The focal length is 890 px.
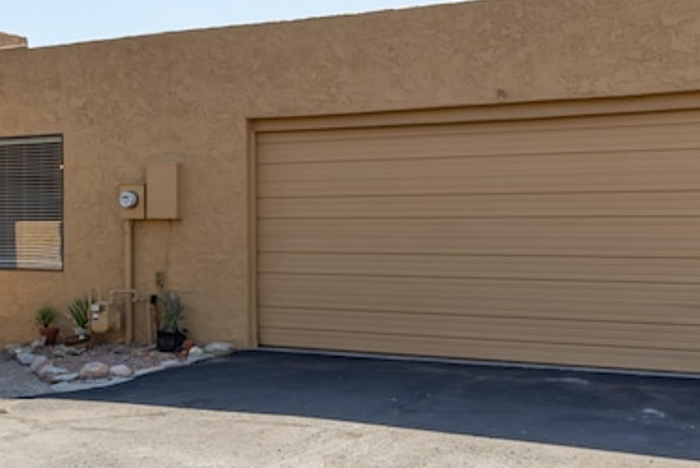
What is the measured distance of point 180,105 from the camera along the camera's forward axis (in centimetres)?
1022

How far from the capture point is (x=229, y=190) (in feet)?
32.7

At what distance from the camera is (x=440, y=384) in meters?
7.89

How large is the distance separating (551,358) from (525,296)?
0.63 meters

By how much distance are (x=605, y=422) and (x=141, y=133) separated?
6409mm

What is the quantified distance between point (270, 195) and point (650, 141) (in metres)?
4.18

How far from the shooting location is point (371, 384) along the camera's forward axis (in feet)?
26.3

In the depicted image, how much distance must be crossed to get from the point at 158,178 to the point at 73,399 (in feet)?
9.68

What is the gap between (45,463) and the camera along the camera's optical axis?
598 cm

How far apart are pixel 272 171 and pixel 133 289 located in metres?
2.19

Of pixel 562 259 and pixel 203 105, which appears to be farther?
pixel 203 105

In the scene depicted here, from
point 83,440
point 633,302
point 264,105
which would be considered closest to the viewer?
point 83,440

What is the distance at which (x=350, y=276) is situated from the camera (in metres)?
9.52

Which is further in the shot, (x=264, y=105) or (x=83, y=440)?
(x=264, y=105)

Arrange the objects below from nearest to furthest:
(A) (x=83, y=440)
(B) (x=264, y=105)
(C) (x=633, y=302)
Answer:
(A) (x=83, y=440), (C) (x=633, y=302), (B) (x=264, y=105)

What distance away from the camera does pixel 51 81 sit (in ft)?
36.3

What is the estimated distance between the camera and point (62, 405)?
785 centimetres

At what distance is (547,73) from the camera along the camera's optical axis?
8.16 meters

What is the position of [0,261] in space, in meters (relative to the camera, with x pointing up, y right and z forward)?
(-0.32, -4.31, 11.62)

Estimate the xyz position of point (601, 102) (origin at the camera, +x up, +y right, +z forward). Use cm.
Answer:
(122, 233, 805)

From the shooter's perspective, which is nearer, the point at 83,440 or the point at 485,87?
the point at 83,440

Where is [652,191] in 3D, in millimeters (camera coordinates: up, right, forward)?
(380, 2750, 7911)

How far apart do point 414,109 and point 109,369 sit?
12.9 ft
